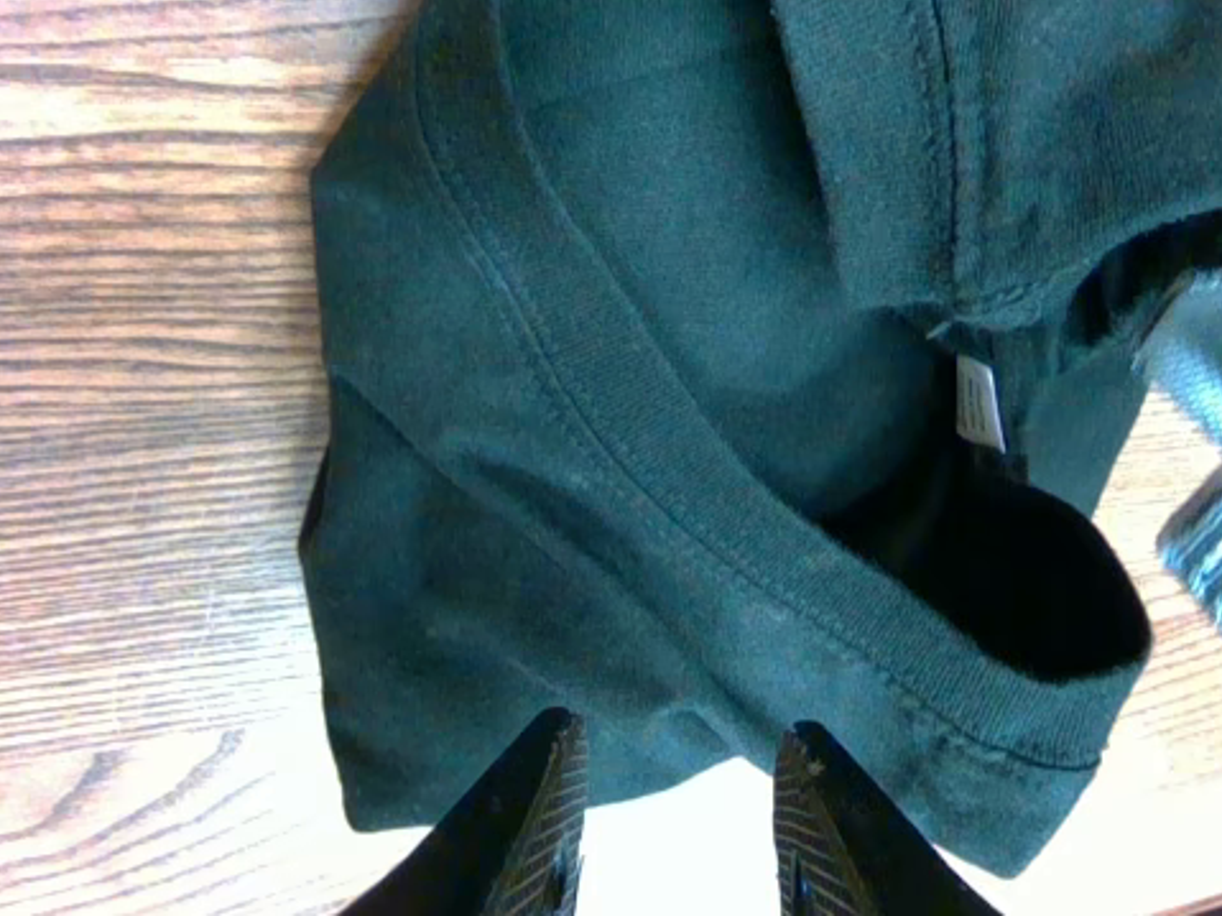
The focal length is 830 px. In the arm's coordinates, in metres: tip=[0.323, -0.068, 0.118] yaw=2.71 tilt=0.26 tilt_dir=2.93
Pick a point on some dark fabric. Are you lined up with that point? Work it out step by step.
Dark fabric: pixel (664, 529)
Going straight down, the gripper lands at: (588, 497)
Gap right in the picture ~ 0.013 m
Gap up in the picture ~ -0.006 m
Picture right, in the arm's axes = (cos(yaw), sin(yaw)) = (cos(2.71), sin(2.71)) = (-0.908, 0.418)
Picture up, in the arm's axes = (-sin(yaw), cos(yaw)) = (-0.418, -0.908)
Move = gap right * picture right + gap up * picture up = 0.013 * (-0.908, 0.418) + (-0.006) * (-0.418, -0.908) = (-0.009, 0.011) m
New position = tip + move = (0.323, -0.068) + (-0.009, 0.011) = (0.314, -0.057) m
Length of the move = sqrt((-0.009)**2 + 0.011**2) = 0.014 m
Lined up (within 0.02 m)? 0.014 < 0.02, so yes
